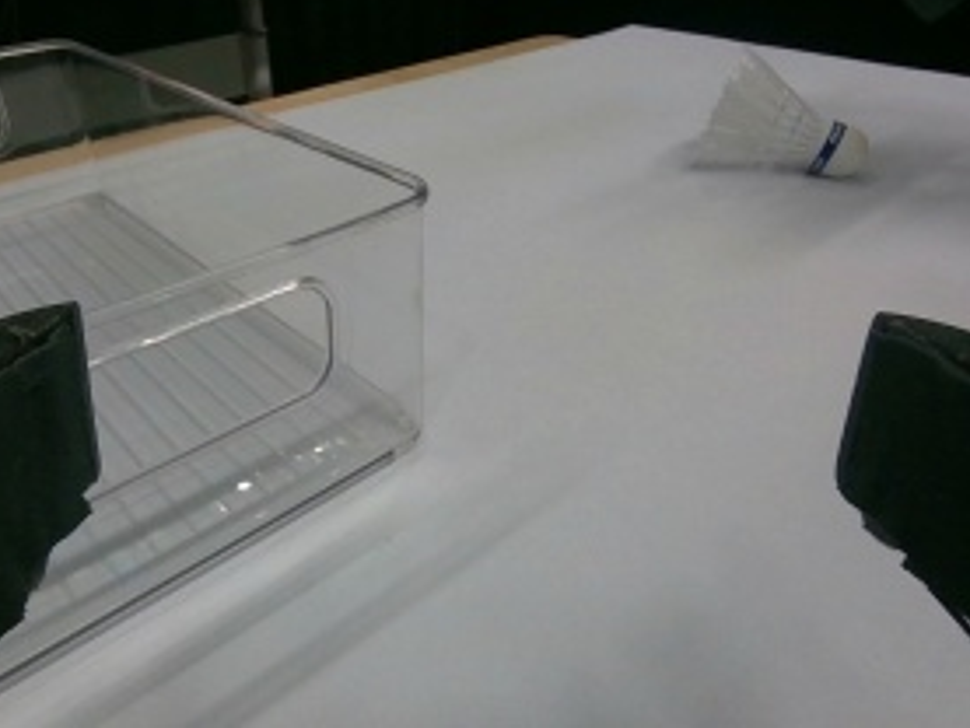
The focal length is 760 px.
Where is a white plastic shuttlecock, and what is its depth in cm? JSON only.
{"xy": [765, 131], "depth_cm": 38.6}
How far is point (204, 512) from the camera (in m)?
0.17
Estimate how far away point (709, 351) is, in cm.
25.8
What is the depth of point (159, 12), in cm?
182.6
